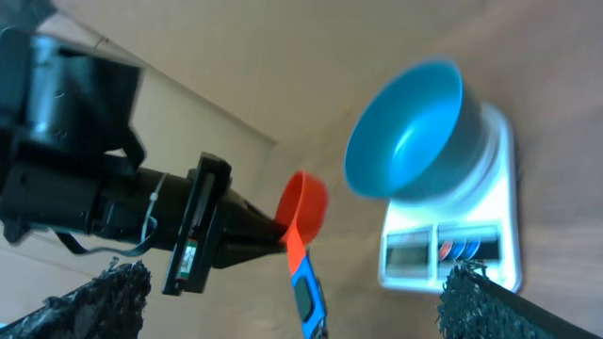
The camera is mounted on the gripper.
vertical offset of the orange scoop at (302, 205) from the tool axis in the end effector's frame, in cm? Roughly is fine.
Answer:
5 cm down
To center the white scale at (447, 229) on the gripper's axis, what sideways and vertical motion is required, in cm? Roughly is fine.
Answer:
15 cm to the right, 12 cm down
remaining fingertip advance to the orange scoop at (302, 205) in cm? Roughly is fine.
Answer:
Around 12 cm
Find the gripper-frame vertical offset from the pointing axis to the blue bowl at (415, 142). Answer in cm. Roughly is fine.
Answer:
6 cm down
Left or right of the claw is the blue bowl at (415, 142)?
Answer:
Right
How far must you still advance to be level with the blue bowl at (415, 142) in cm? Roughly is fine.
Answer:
Around 30 cm
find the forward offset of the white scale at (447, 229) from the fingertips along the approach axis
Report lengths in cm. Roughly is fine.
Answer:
Around 19 cm
